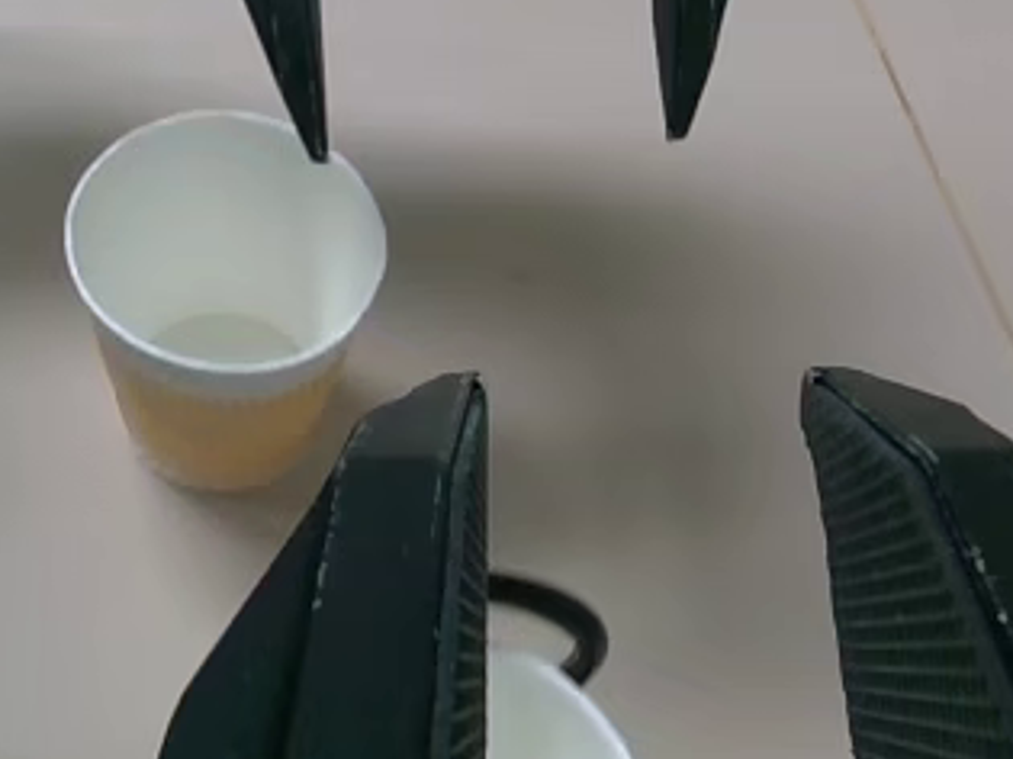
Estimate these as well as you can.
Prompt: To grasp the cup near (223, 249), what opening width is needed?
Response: I'd estimate 70mm.

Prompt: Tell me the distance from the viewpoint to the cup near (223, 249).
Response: Roughly 339mm.

